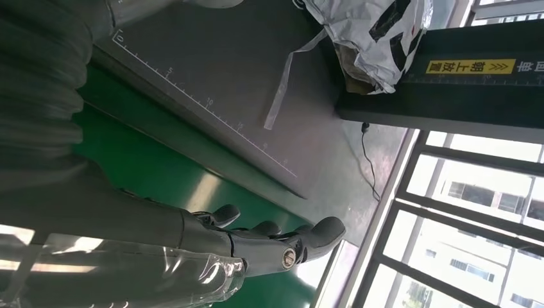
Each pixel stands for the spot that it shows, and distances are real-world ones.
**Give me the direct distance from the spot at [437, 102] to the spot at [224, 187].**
0.30 meters

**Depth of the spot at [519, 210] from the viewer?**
2.11 meters

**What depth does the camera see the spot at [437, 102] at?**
0.36 meters

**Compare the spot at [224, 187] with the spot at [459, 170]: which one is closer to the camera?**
The spot at [224, 187]

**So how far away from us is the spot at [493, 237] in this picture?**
2.10 meters

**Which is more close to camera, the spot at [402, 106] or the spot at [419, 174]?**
The spot at [402, 106]

